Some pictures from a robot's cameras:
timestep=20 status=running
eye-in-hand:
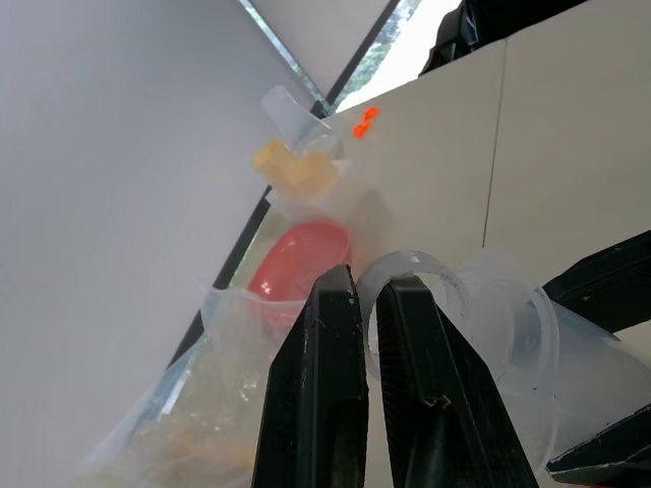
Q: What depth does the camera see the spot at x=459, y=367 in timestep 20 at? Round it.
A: 0.06 meters.
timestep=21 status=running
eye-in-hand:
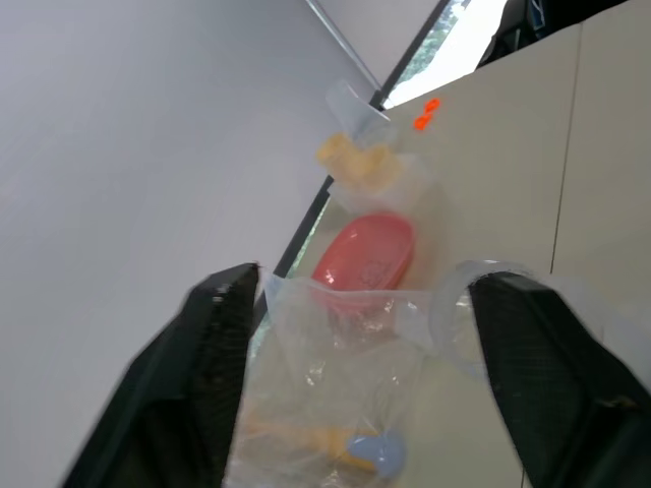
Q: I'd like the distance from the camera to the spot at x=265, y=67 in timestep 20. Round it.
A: 0.87 meters.
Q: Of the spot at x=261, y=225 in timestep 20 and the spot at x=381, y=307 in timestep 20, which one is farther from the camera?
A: The spot at x=261, y=225 in timestep 20.
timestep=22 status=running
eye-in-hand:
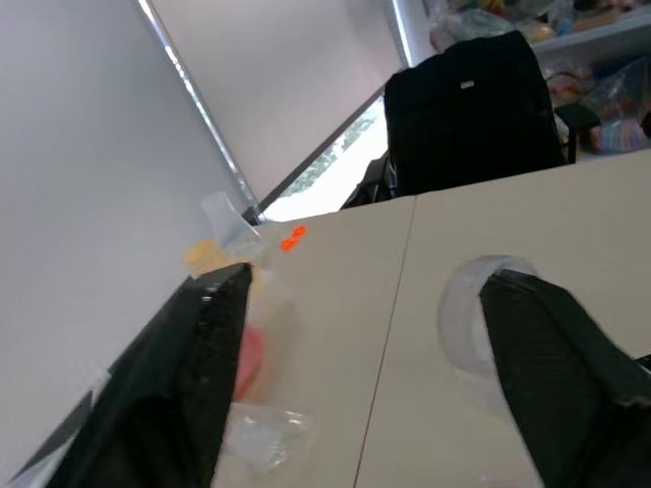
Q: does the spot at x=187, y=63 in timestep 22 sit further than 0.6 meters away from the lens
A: Yes.
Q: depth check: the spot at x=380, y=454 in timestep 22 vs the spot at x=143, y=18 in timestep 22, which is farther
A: The spot at x=143, y=18 in timestep 22.
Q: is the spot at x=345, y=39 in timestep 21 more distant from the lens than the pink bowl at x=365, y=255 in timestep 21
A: Yes.
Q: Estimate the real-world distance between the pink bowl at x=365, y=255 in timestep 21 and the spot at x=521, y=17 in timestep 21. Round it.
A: 0.79 meters.
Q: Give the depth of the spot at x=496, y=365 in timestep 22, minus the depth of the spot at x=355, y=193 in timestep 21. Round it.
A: -0.46 meters.
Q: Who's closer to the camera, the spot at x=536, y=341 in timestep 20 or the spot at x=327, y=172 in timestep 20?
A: The spot at x=536, y=341 in timestep 20.
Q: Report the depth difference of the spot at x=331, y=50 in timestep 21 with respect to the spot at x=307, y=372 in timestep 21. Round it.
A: 0.49 meters.
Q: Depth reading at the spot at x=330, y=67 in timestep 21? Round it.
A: 0.90 meters.
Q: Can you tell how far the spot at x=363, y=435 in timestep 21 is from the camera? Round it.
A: 0.33 meters.
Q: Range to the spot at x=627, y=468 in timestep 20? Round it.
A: 0.09 meters.
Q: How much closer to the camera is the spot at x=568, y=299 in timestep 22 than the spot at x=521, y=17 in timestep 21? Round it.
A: 0.83 meters.
